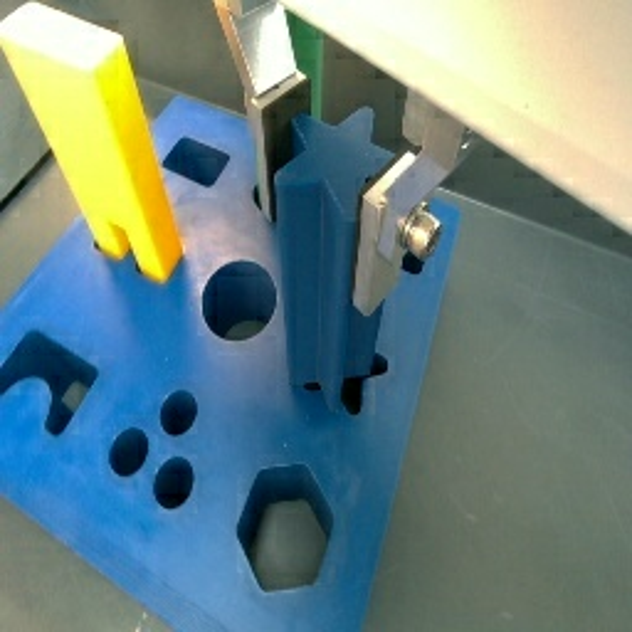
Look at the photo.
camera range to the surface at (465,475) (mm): 234
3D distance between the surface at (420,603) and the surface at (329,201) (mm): 174
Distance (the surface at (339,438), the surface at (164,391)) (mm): 92
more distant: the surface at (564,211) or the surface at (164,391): surface at (564,211)
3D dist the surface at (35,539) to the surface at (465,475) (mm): 251
